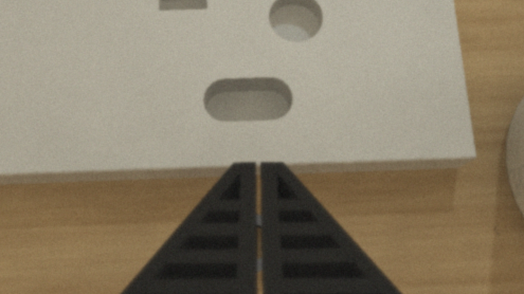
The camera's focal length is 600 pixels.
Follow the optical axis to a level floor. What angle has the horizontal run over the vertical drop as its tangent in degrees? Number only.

13

